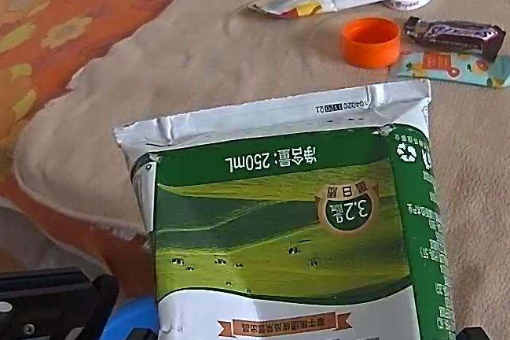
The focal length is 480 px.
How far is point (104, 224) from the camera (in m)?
0.29
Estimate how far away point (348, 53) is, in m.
0.35
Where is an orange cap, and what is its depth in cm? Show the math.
Position in the image: (372, 40)
Opposite edges: (342, 42), (401, 42)
Apparent size = 401 - 342 = 59 px
Actual size ≈ 4.4 cm
Distance from the camera = focal length · actual size / apparent size = 480 · 4.4 / 59 = 35.8 cm
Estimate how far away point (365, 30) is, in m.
0.37
